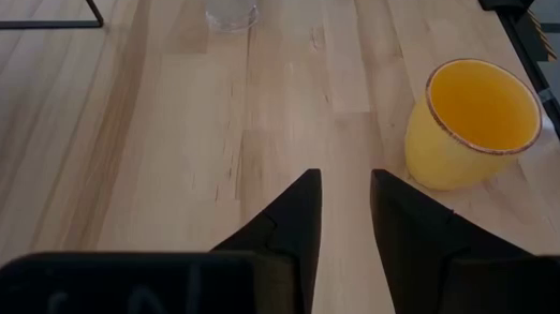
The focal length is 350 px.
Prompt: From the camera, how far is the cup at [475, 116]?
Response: 0.309 meters

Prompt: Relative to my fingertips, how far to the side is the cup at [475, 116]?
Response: right by 0.128 meters

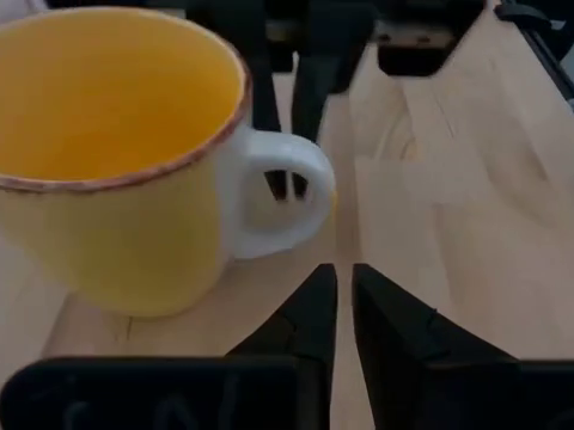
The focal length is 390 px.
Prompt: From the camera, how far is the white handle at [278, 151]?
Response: 0.126 meters

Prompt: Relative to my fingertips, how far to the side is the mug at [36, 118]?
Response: left by 0.102 meters

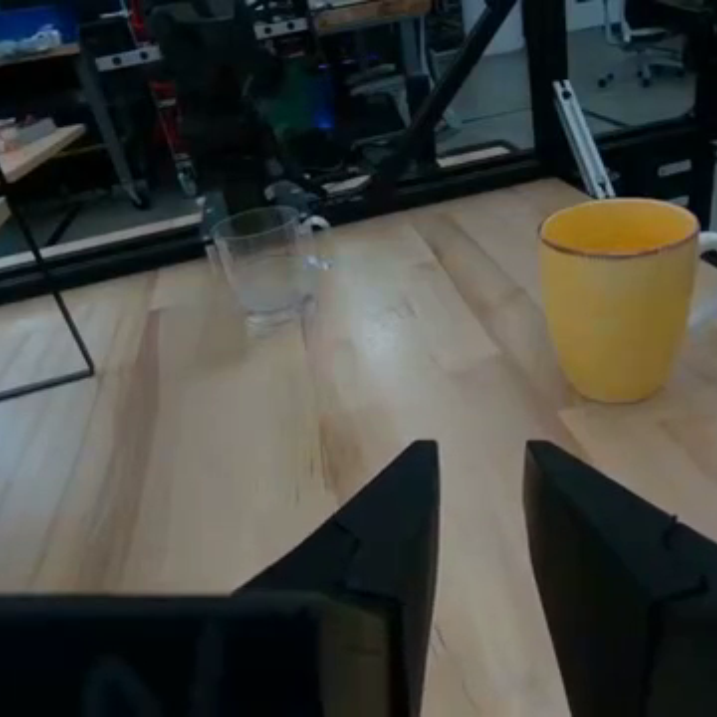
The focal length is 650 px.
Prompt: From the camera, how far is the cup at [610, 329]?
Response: 0.359 meters

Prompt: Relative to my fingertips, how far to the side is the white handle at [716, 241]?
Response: right by 0.157 meters

